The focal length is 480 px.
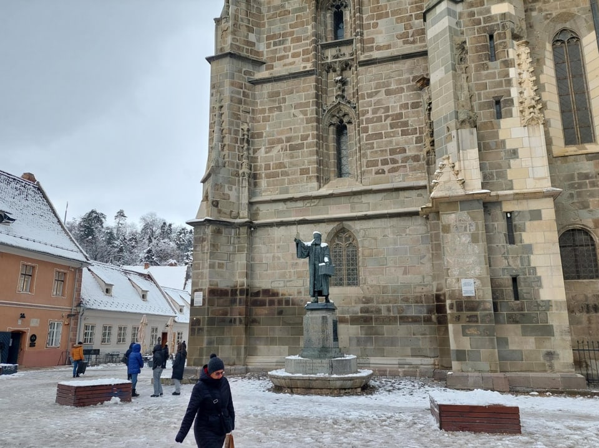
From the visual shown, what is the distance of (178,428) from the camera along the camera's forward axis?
25.2 feet

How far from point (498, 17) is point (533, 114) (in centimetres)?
310

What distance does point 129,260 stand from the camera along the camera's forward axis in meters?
67.9

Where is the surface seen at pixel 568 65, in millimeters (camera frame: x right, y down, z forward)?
(8140, -4822, 14523)

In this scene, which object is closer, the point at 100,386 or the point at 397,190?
the point at 100,386

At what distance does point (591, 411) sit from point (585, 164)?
7.52 metres

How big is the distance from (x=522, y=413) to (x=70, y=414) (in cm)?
818

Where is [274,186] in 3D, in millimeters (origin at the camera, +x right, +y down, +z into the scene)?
(-875, -1296, 16594)

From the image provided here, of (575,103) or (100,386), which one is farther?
(575,103)

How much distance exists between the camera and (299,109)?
1691 cm

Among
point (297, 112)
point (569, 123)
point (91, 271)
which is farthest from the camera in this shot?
point (91, 271)

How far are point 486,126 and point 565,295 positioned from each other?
4.74 metres

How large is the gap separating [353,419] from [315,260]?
4941mm

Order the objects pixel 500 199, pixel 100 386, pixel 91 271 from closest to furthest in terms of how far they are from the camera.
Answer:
pixel 100 386
pixel 500 199
pixel 91 271

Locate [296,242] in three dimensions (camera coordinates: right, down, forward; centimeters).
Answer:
(-7, 48, 1241)

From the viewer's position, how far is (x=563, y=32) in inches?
575

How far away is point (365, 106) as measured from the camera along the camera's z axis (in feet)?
53.5

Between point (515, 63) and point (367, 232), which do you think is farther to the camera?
point (367, 232)

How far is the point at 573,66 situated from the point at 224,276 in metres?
12.5

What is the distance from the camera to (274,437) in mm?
6934

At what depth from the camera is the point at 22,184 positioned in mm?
25797

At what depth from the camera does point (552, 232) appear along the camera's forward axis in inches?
460

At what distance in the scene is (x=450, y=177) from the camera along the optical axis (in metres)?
12.3
